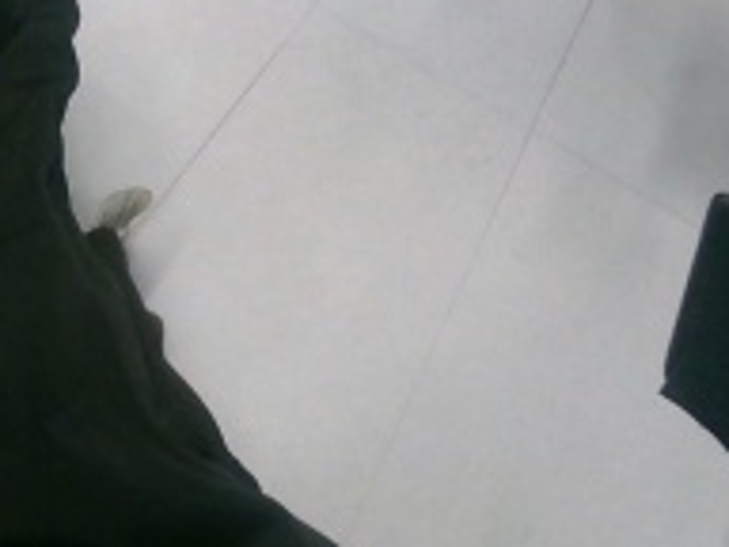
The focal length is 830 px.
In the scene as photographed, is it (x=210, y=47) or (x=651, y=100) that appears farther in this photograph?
(x=651, y=100)

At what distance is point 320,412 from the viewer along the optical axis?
0.227 metres

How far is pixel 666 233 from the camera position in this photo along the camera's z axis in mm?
317

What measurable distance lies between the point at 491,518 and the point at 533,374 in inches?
1.97

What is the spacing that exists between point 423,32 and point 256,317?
14.9cm

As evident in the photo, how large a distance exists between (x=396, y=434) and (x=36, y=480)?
123mm

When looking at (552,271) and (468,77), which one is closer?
(552,271)

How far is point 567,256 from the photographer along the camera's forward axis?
0.961 feet

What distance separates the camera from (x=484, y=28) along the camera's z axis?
34.1 centimetres

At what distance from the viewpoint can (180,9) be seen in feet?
0.941

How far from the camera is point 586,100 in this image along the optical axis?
1.115 feet

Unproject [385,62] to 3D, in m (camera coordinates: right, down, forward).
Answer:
(0.006, -0.077, 0.311)

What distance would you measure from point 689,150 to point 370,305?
6.46 inches

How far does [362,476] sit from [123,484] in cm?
10.1

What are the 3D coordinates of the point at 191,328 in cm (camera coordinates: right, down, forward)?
(-4.8, 1.5, 22.5)

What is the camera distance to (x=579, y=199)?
1.014ft

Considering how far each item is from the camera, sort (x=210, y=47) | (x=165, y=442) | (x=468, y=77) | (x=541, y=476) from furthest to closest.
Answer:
(x=468, y=77)
(x=210, y=47)
(x=541, y=476)
(x=165, y=442)

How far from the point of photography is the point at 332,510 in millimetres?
213

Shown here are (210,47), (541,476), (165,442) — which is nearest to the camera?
(165,442)

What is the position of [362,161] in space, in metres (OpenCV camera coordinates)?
(-0.002, -0.037, 0.281)

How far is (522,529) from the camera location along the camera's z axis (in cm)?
23.2

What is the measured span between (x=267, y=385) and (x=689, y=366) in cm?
14.5
